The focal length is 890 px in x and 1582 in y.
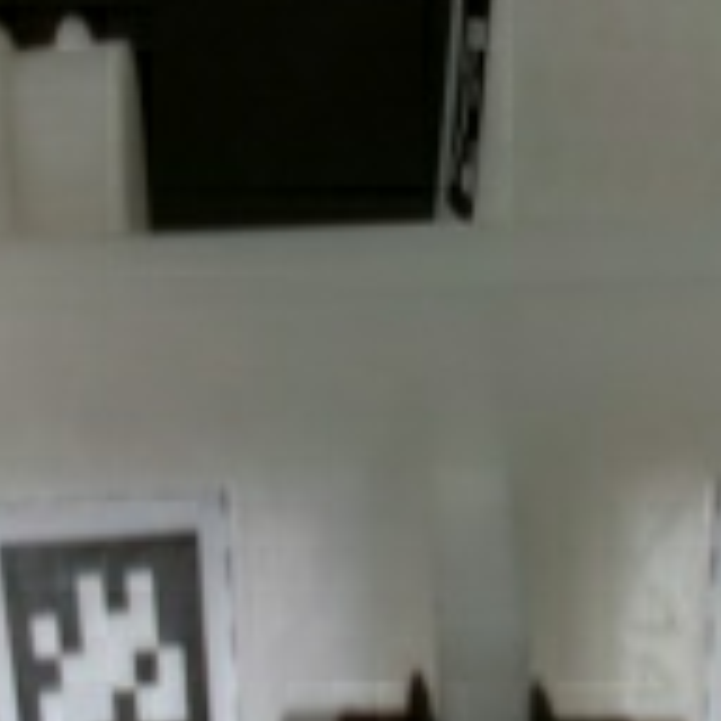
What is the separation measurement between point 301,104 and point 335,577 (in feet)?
0.239

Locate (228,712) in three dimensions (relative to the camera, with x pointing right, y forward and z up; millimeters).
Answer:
(-13, 87, -19)

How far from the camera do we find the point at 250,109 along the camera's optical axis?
0.136 meters

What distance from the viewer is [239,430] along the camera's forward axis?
0.081 meters

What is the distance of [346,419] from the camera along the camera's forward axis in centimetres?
8.1

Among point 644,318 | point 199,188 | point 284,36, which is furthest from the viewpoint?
point 284,36

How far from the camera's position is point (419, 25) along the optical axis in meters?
0.152

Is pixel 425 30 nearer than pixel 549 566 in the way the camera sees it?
No

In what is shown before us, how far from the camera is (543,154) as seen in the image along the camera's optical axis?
0.125 m

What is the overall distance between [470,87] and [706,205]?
37 millimetres

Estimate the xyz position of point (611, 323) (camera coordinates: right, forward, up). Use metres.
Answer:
(0.022, 0.078, 0.002)

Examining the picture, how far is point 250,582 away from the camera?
0.276ft

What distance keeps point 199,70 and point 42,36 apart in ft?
0.071

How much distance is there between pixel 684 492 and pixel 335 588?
33 millimetres

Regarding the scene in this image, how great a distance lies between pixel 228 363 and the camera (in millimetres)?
80

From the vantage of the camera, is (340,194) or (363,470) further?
(340,194)

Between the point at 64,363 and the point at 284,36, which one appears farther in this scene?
the point at 284,36

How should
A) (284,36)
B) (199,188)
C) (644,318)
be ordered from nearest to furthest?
(644,318) < (199,188) < (284,36)

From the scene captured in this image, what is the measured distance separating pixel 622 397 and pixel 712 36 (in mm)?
59

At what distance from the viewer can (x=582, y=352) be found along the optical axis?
0.078 metres

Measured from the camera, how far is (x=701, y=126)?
0.412ft

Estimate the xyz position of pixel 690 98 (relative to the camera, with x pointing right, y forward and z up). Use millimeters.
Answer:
(48, 125, 21)
